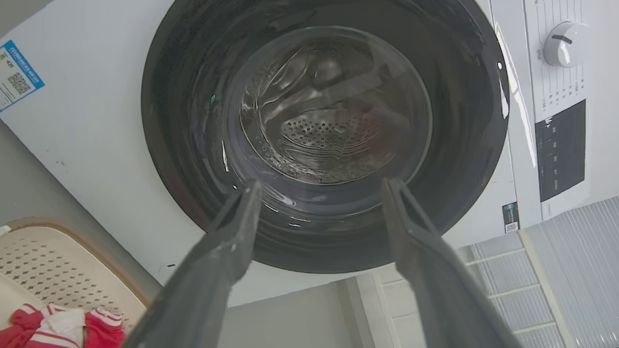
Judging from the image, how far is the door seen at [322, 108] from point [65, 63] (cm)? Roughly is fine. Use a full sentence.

From the door seen at [322, 108] to point [65, 63] it is 36 cm.

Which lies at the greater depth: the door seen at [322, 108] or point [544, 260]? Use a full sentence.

Looking at the door seen at [322, 108] and point [544, 260], the one further back is point [544, 260].

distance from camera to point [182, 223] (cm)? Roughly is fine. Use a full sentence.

The distance between the camera and point [182, 223] comes out to 57 cm.

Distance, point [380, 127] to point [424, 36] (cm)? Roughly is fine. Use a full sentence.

Taking depth into account, point [380, 127] and point [424, 36] are 16 cm apart.

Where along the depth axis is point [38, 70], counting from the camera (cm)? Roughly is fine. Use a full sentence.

The estimated depth of point [38, 70] from the camera is 44 cm.

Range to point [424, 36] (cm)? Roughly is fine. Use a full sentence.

In this image, the depth of point [424, 36] is roughly 37 cm.

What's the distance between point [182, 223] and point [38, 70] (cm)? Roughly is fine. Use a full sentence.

Measured point to point, point [182, 223] and point [38, 70] are 31 cm apart.

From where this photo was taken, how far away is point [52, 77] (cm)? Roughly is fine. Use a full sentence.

Relative to the camera, point [52, 77] sits at a depth of 44 cm.

